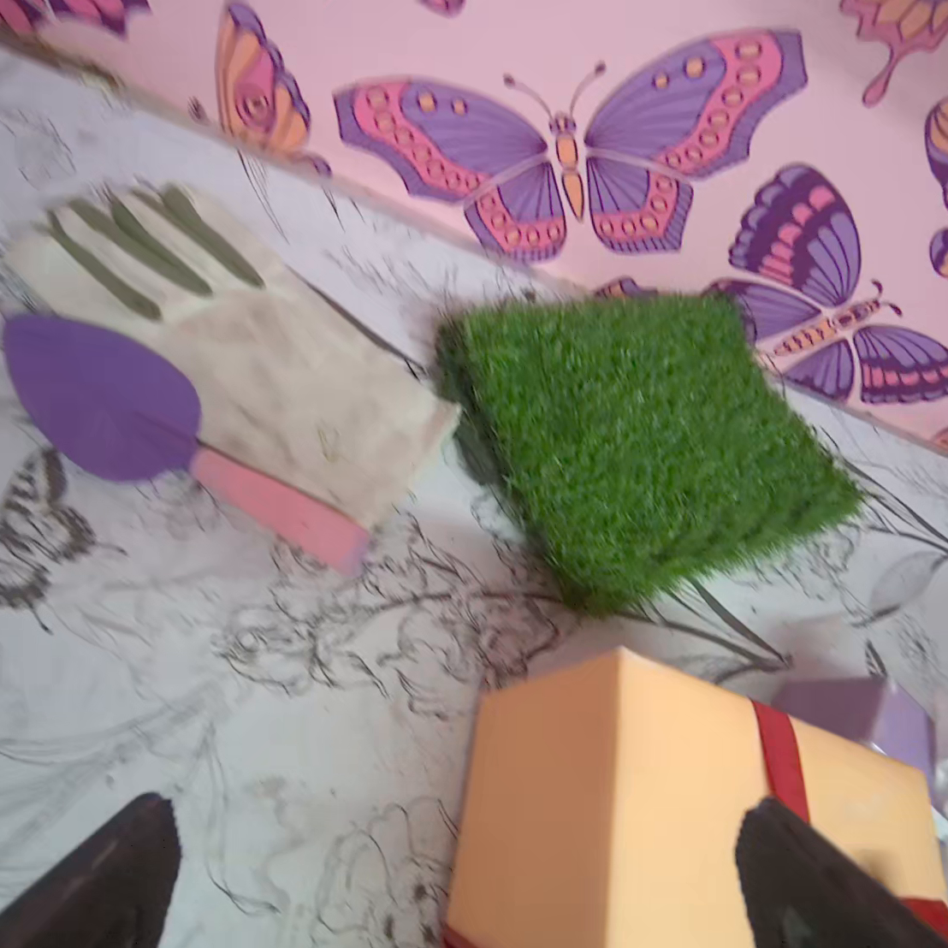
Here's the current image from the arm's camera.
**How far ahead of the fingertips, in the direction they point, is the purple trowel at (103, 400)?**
Close to 0.228 m.

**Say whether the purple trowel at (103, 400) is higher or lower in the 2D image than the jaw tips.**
The purple trowel at (103, 400) is higher in the 2D image.

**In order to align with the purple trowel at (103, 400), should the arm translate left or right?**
My answer: left.

